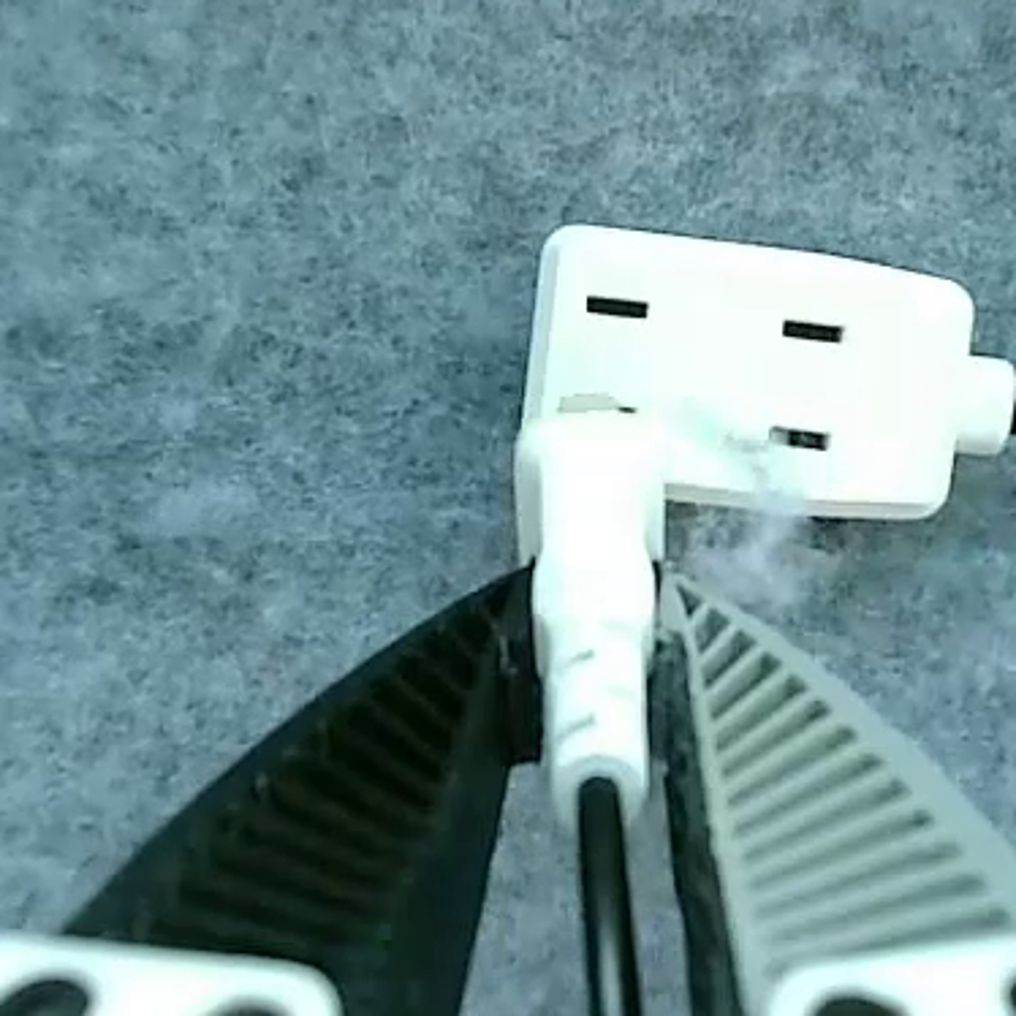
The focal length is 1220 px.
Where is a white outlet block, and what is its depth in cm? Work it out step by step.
Location: (810, 384)
Edges: (530, 350), (1013, 408)
Span in the image = sqrt((1013 - 530)**2 + (408 - 350)**2) = 486 px
Actual span ~ 5.7 cm
Distance from the camera = focal length * actual span / span in the image = 1220 * 5.7 / 486 = 14.3 cm
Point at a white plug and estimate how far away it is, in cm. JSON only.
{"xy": [588, 465], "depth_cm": 12.4}
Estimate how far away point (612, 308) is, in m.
0.137
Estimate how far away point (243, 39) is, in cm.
14.6
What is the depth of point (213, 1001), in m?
0.072
